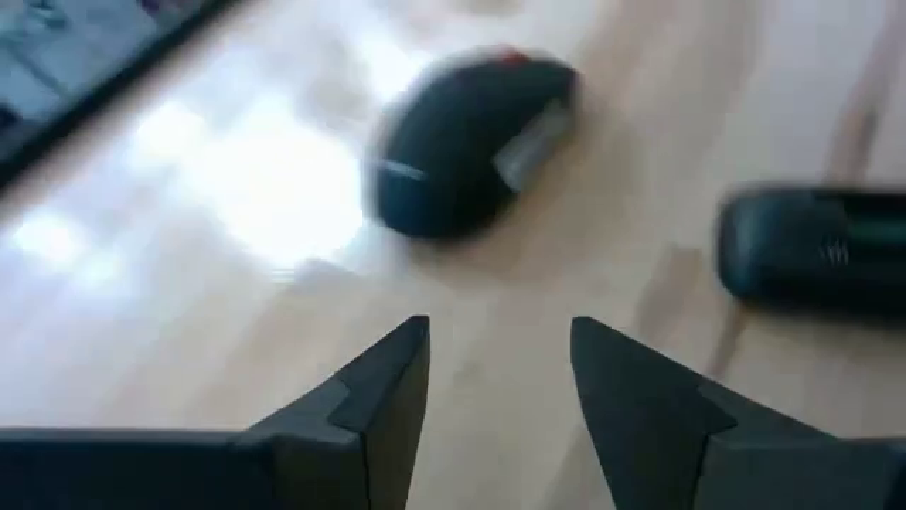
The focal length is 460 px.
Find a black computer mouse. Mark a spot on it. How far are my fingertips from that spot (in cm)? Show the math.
Where the fingertips would meet: pixel (498, 339), depth ≈ 11.0 cm
Black computer mouse: pixel (486, 119), depth ≈ 17.0 cm
Forward = object depth - fingertip depth = 17.0 - 11.0 = 6.0 cm
Right of the fingertips ≈ 0.1 cm
Down from the fingertips ≈ -7.1 cm
Total distance = sqrt(forward^2 + right^2 + down^2) = sqrt(6.0^2 + 0.1^2 + (-7.1)^2) = 9.3 cm
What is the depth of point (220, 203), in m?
0.248
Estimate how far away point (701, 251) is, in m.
0.149
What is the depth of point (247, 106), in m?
0.303
